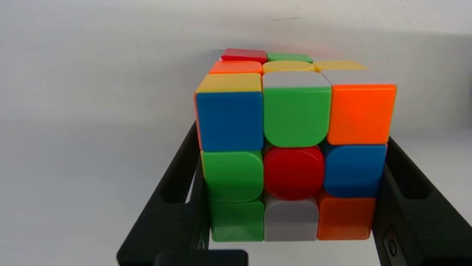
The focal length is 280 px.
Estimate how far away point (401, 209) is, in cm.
7.9
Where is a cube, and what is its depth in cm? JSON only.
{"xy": [293, 150], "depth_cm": 8.8}
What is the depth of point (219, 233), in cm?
10.2
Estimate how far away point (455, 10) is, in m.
0.131
